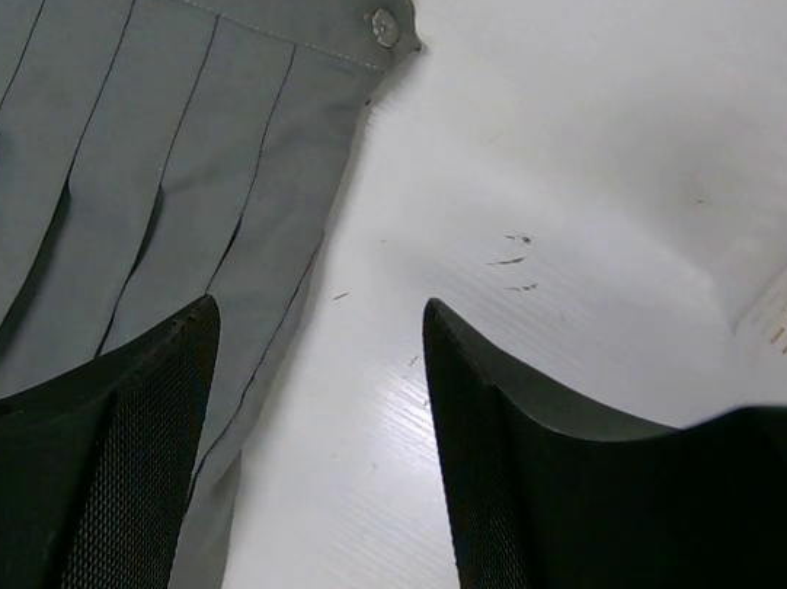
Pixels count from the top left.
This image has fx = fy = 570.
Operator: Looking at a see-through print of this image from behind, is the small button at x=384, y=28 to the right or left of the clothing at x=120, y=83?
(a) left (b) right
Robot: (a) left
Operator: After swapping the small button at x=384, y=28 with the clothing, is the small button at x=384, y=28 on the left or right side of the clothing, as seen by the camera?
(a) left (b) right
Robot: (a) left
